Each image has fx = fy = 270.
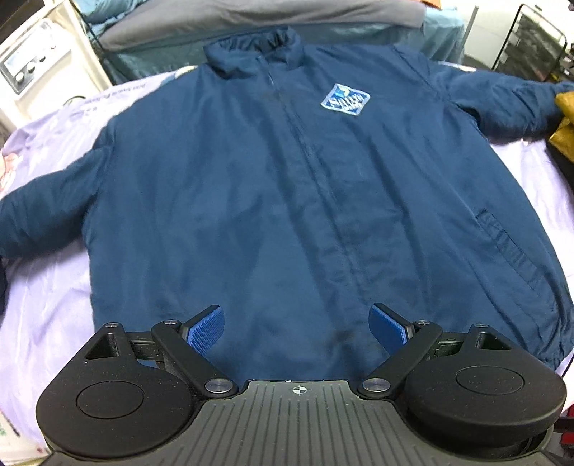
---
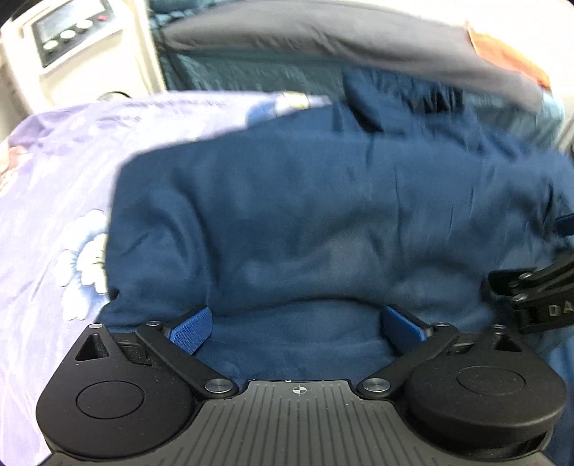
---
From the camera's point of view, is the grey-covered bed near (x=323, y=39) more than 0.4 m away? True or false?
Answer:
True
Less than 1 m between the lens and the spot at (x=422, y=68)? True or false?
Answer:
True
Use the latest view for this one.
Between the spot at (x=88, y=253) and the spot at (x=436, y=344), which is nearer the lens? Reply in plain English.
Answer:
Looking at the spot at (x=436, y=344) and the spot at (x=88, y=253), the camera sits closer to the spot at (x=436, y=344).
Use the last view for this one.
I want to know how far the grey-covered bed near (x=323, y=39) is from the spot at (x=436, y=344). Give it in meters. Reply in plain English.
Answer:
The grey-covered bed near (x=323, y=39) and the spot at (x=436, y=344) are 0.778 m apart.
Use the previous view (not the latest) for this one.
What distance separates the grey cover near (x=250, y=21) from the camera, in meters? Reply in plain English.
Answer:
The distance between the lens and the grey cover near (x=250, y=21) is 0.625 m.
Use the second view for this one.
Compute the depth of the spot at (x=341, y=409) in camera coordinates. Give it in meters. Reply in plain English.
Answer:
The z-distance from the camera to the spot at (x=341, y=409) is 0.054 m.
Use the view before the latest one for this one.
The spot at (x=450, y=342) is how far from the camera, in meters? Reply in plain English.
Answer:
The depth of the spot at (x=450, y=342) is 0.082 m.
